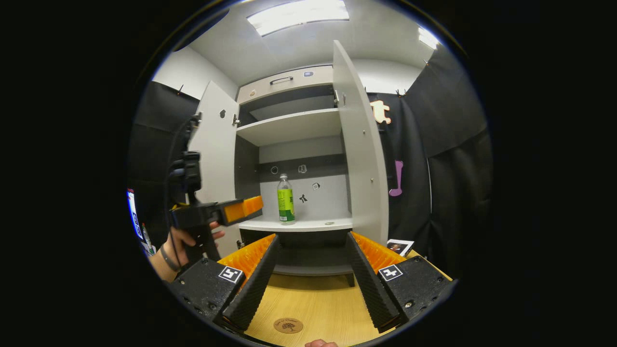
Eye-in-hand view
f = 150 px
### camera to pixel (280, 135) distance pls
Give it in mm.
698

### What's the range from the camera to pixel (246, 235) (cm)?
58.4

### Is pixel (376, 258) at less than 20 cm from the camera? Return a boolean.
True

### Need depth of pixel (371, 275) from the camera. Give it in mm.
70

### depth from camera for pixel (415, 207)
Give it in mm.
795

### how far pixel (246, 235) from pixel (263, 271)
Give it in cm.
58.5

